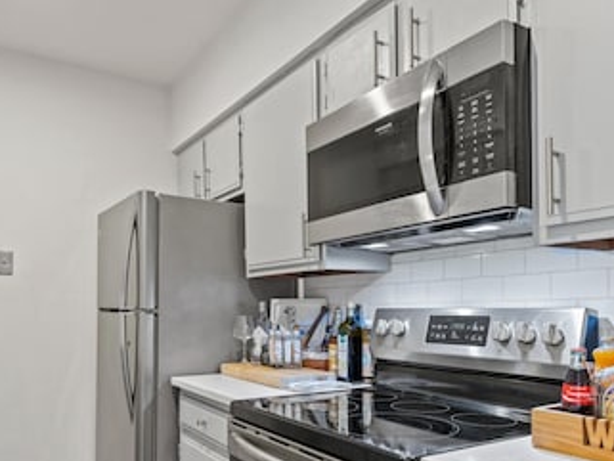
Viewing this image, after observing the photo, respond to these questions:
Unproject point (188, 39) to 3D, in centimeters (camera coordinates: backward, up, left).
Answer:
(-293, 92, 58)

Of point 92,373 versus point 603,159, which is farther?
point 92,373

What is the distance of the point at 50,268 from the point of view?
2949mm

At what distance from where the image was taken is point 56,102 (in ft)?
10.2

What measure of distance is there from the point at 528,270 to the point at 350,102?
2.45 feet

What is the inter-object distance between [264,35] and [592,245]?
62.6 inches

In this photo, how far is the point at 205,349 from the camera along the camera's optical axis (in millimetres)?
2467

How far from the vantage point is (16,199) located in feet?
9.57

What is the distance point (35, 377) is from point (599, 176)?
2.70 meters

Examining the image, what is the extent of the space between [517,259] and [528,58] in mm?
595

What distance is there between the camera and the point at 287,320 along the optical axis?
2501 mm

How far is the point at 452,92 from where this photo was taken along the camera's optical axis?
151cm

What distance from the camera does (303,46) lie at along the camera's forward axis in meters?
2.20

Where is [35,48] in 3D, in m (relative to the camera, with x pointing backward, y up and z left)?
(-3.00, 0.90, 1.37)

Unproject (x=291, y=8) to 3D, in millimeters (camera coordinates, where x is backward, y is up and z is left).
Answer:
(-2294, 828, 60)

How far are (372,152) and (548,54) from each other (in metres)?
0.56

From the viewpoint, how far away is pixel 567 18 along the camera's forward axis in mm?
1322

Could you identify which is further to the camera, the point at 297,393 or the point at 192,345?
the point at 192,345

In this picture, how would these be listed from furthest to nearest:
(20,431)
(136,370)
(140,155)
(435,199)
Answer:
(140,155), (20,431), (136,370), (435,199)

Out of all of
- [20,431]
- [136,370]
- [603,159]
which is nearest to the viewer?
[603,159]

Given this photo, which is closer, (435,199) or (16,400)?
(435,199)

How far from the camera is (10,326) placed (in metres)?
2.80

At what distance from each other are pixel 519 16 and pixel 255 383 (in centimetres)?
147
